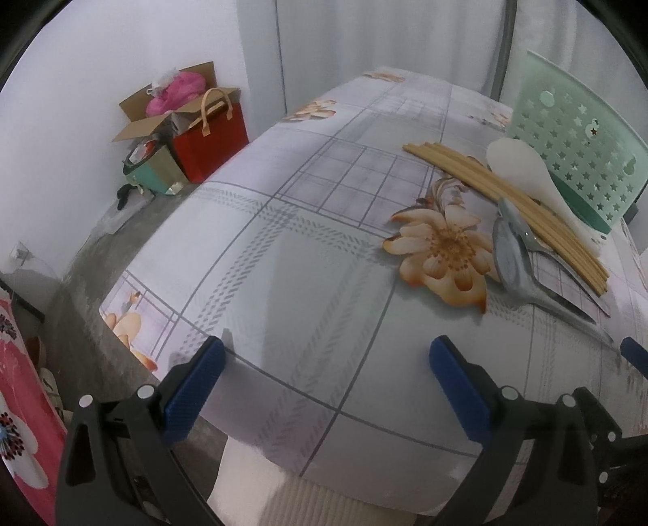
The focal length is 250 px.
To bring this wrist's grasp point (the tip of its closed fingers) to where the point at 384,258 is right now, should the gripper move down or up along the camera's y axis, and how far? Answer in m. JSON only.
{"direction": "up", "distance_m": 0.043}

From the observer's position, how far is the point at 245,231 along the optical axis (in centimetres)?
14.9

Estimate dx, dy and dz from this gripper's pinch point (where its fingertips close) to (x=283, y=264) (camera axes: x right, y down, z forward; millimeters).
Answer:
(-22, -39, 5)

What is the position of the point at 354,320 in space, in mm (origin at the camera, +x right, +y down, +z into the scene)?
(15, 23, 118)

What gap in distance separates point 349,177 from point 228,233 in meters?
0.096

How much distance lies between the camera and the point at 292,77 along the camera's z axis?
3.057ft

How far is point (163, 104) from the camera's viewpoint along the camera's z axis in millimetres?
703

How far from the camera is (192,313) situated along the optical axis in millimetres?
120

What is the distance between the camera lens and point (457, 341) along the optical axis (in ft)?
0.361

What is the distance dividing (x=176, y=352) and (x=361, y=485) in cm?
11.0

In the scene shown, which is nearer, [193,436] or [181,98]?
[193,436]

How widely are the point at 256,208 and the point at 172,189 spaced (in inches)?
39.25

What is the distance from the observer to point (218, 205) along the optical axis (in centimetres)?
16.4

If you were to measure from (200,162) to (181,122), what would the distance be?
7.66 inches

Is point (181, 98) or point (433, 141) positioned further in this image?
point (181, 98)

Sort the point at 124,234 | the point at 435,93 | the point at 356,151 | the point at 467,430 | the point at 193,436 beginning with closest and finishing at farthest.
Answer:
the point at 467,430 → the point at 356,151 → the point at 435,93 → the point at 193,436 → the point at 124,234

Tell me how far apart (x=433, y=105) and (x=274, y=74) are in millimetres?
989

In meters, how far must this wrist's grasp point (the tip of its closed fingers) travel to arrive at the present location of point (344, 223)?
0.070

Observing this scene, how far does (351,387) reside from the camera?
0.102m

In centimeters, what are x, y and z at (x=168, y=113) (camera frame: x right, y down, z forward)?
(-61.1, -62.8, 68.4)

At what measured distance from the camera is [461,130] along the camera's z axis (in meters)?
0.239

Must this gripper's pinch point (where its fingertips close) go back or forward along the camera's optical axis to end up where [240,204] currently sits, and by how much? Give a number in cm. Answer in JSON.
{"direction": "forward", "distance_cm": 3.2}

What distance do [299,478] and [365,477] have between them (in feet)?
0.093

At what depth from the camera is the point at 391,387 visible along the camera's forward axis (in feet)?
0.329

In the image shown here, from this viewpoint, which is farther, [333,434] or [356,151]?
[356,151]

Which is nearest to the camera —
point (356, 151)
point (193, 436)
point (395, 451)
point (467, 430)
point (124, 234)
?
point (467, 430)

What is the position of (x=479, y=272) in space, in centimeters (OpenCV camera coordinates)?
(9.4, 0.0, 13.1)
